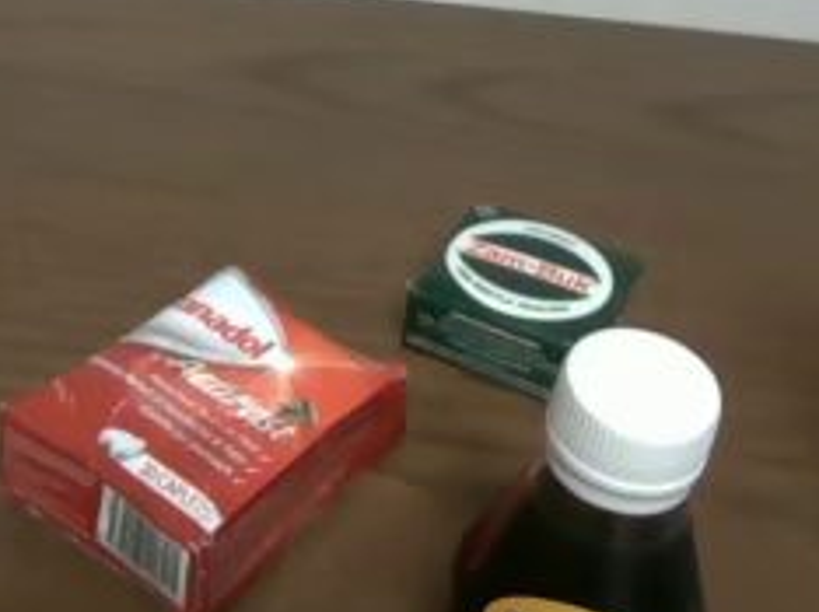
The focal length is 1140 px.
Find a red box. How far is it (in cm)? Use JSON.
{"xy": [183, 449], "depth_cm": 28.1}
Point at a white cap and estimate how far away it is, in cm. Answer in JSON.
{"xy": [635, 403], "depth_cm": 20.4}
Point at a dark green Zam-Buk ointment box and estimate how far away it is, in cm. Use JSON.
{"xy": [526, 285], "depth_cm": 37.2}
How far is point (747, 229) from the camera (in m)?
0.467
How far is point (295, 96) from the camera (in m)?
0.520
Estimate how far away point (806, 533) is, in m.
0.330
